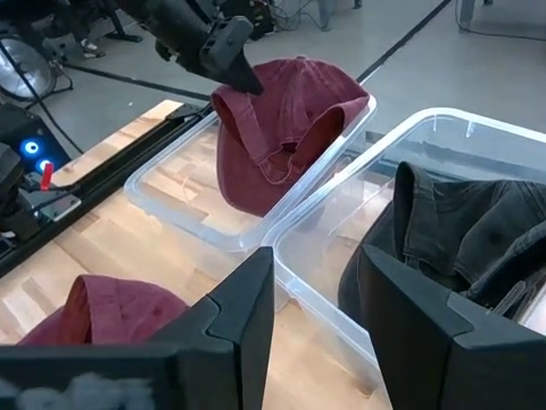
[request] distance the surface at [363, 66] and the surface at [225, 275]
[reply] About 2.63 m.
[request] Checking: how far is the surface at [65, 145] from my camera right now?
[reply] About 2.79 m.
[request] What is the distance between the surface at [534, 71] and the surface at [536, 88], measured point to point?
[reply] About 0.21 m.
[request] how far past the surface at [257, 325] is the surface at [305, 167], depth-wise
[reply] About 0.35 m.
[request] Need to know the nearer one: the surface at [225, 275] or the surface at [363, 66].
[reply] The surface at [225, 275].
